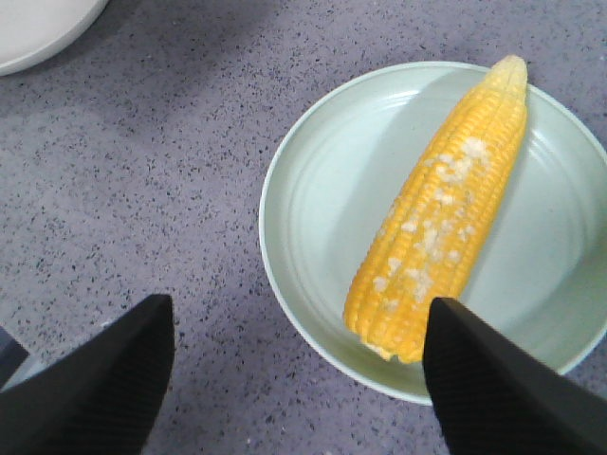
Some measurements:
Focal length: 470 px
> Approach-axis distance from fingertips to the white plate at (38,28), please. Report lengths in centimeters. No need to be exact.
That'd be 27 centimeters.
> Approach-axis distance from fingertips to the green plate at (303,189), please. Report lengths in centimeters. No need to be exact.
That'd be 16 centimeters.
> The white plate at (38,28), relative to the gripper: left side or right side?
Should be left.
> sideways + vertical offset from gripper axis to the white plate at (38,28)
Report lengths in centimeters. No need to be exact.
Move the gripper 19 centimeters to the left and 7 centimeters up.
